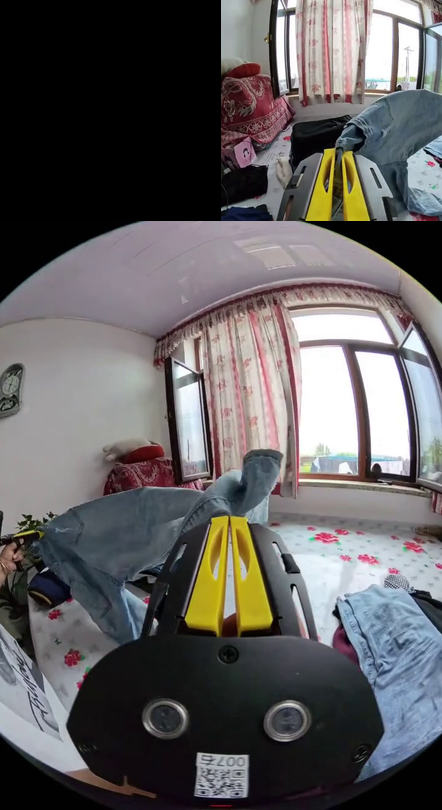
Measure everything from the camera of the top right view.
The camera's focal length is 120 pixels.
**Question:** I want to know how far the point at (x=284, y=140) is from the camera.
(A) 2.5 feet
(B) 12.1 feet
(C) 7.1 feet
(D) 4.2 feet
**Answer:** (D) 4.2 feet

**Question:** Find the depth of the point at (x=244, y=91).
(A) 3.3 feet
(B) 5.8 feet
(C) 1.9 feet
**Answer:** (A) 3.3 feet

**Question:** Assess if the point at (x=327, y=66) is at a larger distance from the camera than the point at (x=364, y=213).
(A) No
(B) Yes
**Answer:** (B) Yes

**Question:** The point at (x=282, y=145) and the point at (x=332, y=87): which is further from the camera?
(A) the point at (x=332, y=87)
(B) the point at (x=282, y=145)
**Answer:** (A) the point at (x=332, y=87)

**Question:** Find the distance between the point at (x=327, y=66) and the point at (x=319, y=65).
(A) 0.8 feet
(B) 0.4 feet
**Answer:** (B) 0.4 feet

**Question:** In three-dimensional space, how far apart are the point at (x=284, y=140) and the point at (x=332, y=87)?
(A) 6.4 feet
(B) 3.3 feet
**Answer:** (B) 3.3 feet

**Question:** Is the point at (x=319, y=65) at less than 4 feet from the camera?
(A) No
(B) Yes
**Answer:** (A) No

